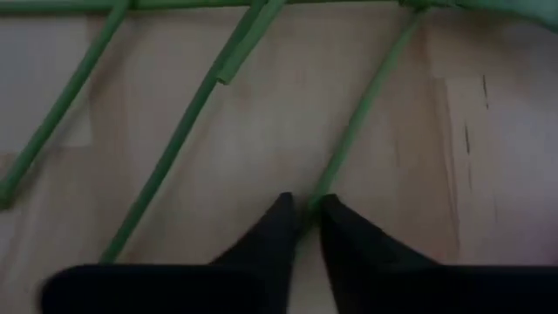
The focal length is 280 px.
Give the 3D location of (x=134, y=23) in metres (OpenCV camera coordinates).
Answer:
(-0.050, -0.046, 0.096)

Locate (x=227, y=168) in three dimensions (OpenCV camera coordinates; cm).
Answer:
(-1.8, 0.4, 9.5)

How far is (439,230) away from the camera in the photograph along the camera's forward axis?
0.10m

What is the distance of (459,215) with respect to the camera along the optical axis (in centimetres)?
9.7

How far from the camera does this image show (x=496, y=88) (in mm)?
101

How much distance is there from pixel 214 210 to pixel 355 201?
0.05m

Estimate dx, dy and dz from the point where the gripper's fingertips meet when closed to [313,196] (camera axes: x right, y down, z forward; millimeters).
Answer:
(0, -6, -14)

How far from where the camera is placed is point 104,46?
0.309ft

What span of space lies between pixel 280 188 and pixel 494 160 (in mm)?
77

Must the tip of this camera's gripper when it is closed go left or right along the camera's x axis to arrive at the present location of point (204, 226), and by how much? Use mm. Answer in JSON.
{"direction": "left", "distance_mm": 36}

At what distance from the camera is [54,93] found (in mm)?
95

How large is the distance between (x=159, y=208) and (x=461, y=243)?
103mm

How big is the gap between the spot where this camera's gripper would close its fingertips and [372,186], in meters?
0.03

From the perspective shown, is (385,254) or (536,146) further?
(536,146)

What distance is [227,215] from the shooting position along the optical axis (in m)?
0.09

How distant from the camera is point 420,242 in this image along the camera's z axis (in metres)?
0.10

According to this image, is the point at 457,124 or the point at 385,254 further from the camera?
the point at 457,124

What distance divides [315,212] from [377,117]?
3.9 cm

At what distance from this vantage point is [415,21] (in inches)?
3.98

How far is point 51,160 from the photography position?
0.09 m

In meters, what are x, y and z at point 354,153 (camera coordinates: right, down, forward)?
(0.025, -0.002, 0.096)

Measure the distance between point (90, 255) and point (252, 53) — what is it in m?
0.09

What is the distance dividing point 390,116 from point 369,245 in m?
0.05

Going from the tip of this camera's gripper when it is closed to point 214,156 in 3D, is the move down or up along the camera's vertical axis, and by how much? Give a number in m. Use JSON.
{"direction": "up", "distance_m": 0.019}

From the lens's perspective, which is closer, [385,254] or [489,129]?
[385,254]
